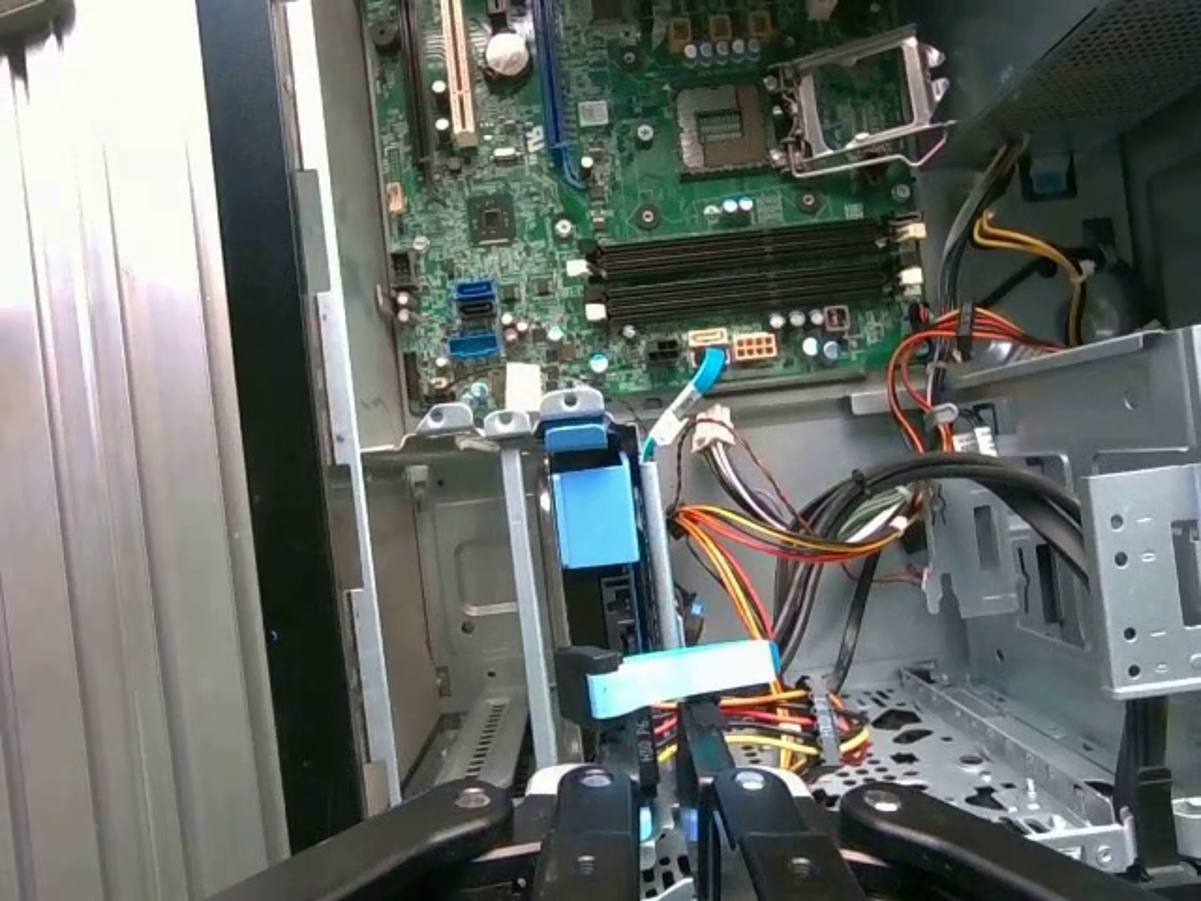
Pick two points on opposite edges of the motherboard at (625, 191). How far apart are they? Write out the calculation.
True size ≈ 24.4 cm
Opposite edges: (385, 207), (910, 173)
Apparent size = sqrt((910 - 385)^2 + (207 - 173)^2) = 526 px
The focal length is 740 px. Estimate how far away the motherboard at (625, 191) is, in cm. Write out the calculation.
Depth = focal length * true size / apparent size = 740 * 24.4 / 526 = 34.3 cm
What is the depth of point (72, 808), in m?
0.354
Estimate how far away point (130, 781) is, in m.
0.356
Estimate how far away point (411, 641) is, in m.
0.318
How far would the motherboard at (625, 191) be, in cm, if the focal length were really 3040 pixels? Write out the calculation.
Depth = focal length * true size / apparent size = 3040 * 24.4 / 526 = 141.0 cm
